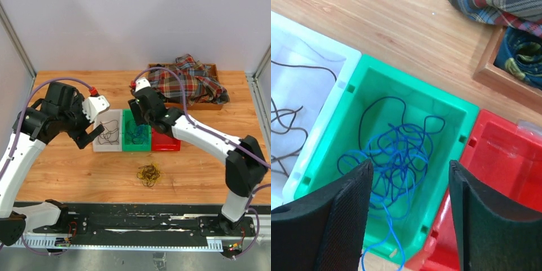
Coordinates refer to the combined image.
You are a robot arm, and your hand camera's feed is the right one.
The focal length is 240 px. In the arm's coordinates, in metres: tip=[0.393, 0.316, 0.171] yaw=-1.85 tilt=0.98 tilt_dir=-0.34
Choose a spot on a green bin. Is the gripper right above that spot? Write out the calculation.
Green bin: at (415, 86)
Where the gripper would land: (405, 163)
Error right in the picture ≈ 0.007 m
Error up in the picture ≈ 0.072 m
Picture right, in the arm's axes = (cos(yaw), sin(yaw)) = (cos(-1.85), sin(-1.85)) = (-0.276, -0.961)
Picture up, in the arm's axes = (-sin(yaw), cos(yaw)) = (0.961, -0.276)
Move = error right × picture right + error up × picture up = 0.007 × (-0.276, -0.961) + 0.072 × (0.961, -0.276) = (0.067, -0.027) m
Goal = tip + move = (0.393, 0.316) + (0.067, -0.027) = (0.460, 0.289) m
Distance to move = √(0.067² + (-0.027)²) = 0.072 m
Lined up (within 0.02 m)? 0.072 ≥ 0.02, so no
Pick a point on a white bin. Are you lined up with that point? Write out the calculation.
White bin: at (292, 39)
Where the gripper would land: (405, 163)
Error right in the picture ≈ -0.115 m
Error up in the picture ≈ 0.122 m
Picture right, in the arm's axes = (cos(yaw), sin(yaw)) = (cos(-1.85), sin(-1.85)) = (-0.276, -0.961)
Picture up, in the arm's axes = (-sin(yaw), cos(yaw)) = (0.961, -0.276)
Move = error right × picture right + error up × picture up = -0.115 × (-0.276, -0.961) + 0.122 × (0.961, -0.276) = (0.149, 0.077) m
Goal = tip + move = (0.393, 0.316) + (0.149, 0.077) = (0.542, 0.393) m
Distance to move = √(0.149² + 0.077²) = 0.168 m
Lined up (within 0.02 m)? 0.168 ≥ 0.02, so no
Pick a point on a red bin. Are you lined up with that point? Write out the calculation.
Red bin: at (523, 164)
Where the gripper would land: (405, 163)
Error right in the picture ≈ 0.152 m
Error up in the picture ≈ 0.001 m
Picture right, in the arm's axes = (cos(yaw), sin(yaw)) = (cos(-1.85), sin(-1.85)) = (-0.276, -0.961)
Picture up, in the arm's axes = (-sin(yaw), cos(yaw)) = (0.961, -0.276)
Move = error right × picture right + error up × picture up = 0.152 × (-0.276, -0.961) + 0.001 × (0.961, -0.276) = (-0.041, -0.146) m
Goal = tip + move = (0.393, 0.316) + (-0.041, -0.146) = (0.352, 0.170) m
Distance to move = √((-0.041)² + (-0.146)²) = 0.152 m
Lined up (within 0.02 m)? 0.152 ≥ 0.02, so no
